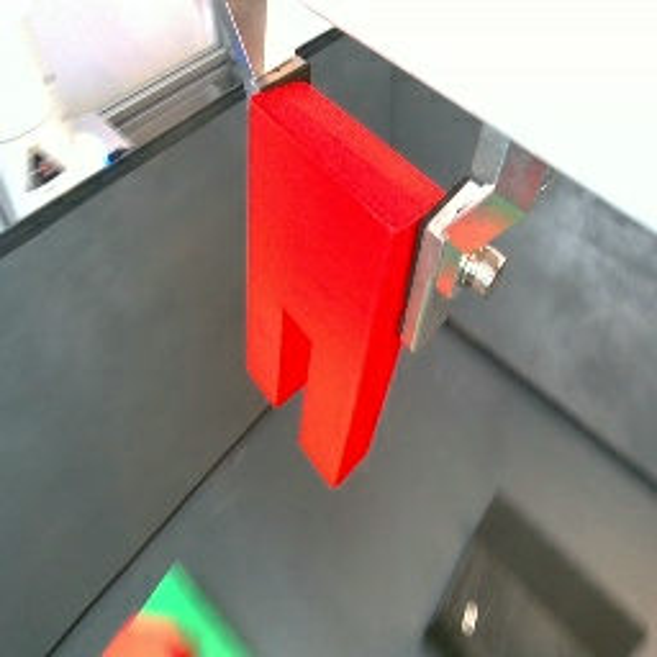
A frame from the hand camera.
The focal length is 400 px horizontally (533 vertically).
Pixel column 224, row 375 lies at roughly 39.0 centimeters from the camera.
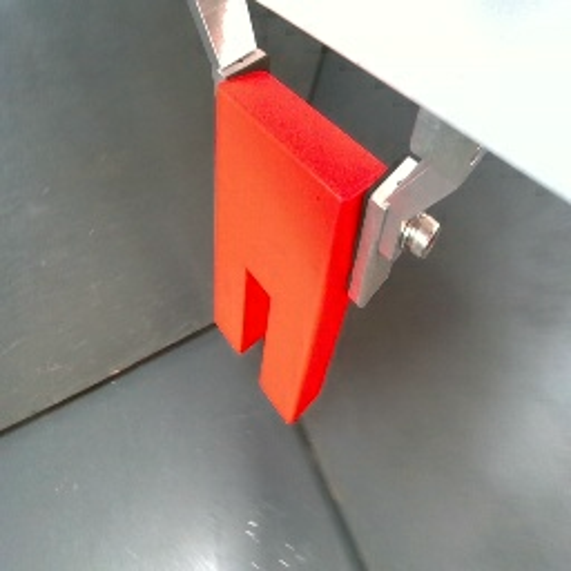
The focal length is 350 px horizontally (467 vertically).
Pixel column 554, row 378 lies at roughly 16.7 centimeters from the camera.
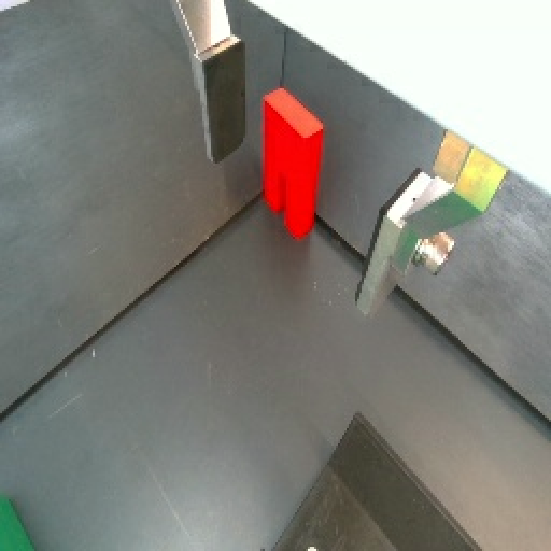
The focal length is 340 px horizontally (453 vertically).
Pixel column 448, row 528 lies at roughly 21.8 centimeters from the camera.
